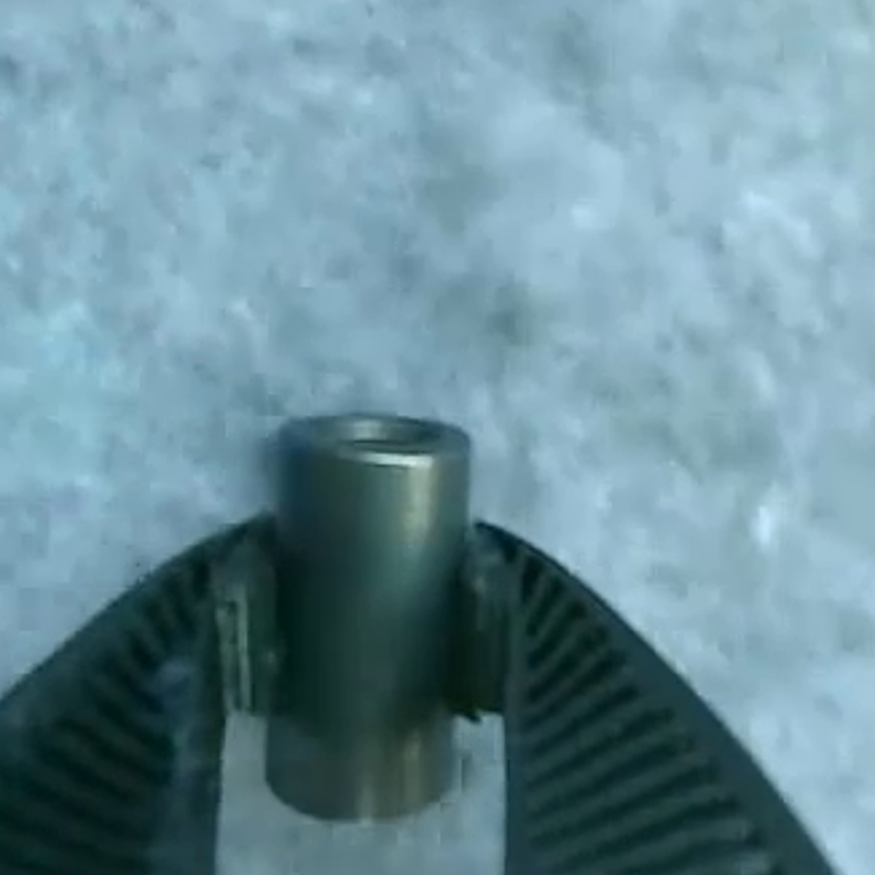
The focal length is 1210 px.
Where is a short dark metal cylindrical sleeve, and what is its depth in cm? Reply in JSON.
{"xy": [371, 484], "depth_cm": 10.7}
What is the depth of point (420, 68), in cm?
11.9
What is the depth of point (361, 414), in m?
0.123
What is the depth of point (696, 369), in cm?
12.2
